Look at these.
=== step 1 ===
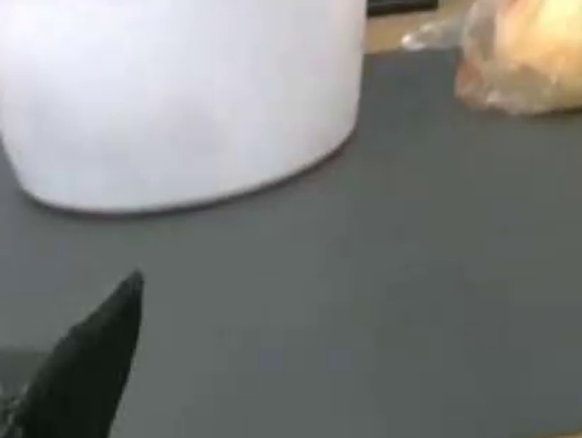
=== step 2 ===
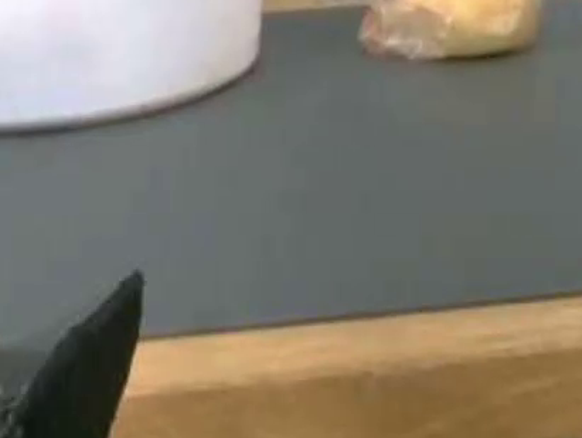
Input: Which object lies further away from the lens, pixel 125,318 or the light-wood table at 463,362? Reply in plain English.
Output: Of pixel 125,318 and the light-wood table at 463,362, the more distant from the viewpoint is the light-wood table at 463,362.
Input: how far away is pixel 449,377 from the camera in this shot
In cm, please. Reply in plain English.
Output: Pixel 449,377 sits 17.8 cm from the camera.
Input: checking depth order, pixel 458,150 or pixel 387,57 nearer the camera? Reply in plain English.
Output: Comparing pixel 458,150 and pixel 387,57, the smaller distance from the camera belongs to pixel 458,150.
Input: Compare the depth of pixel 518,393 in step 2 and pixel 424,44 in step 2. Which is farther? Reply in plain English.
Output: Looking at pixel 518,393 in step 2 and pixel 424,44 in step 2, the one further back is pixel 424,44 in step 2.
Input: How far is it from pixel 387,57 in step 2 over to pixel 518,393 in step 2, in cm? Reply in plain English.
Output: The actual distance between pixel 387,57 in step 2 and pixel 518,393 in step 2 is close to 26.3 cm.
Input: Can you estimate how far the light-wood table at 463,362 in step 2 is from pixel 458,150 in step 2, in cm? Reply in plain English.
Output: Measured point to point, pixel 458,150 in step 2 and the light-wood table at 463,362 in step 2 are 12.1 cm apart.
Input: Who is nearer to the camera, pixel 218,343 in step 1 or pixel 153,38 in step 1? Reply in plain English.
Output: Looking at pixel 218,343 in step 1 and pixel 153,38 in step 1, what sits nearer the lens is pixel 218,343 in step 1.
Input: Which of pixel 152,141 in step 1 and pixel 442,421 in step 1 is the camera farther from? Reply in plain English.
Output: Measured from the camera, the farther of pixel 152,141 in step 1 and pixel 442,421 in step 1 is pixel 152,141 in step 1.
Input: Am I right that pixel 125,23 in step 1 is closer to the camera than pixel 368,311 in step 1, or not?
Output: no
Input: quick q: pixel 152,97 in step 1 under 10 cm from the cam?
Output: no
